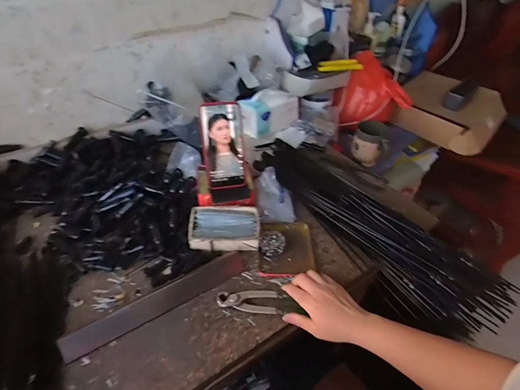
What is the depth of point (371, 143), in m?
0.823
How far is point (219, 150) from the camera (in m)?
0.588
